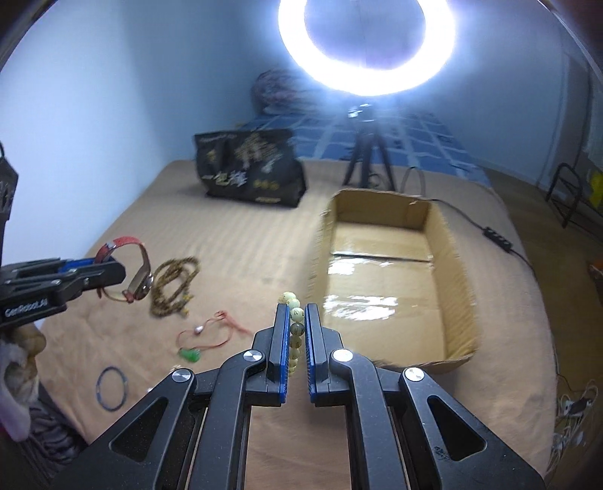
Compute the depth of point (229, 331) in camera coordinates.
~26.8 cm
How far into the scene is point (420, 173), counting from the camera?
~50.5 cm
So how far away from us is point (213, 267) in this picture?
~34.5 cm
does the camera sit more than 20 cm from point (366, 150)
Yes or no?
yes
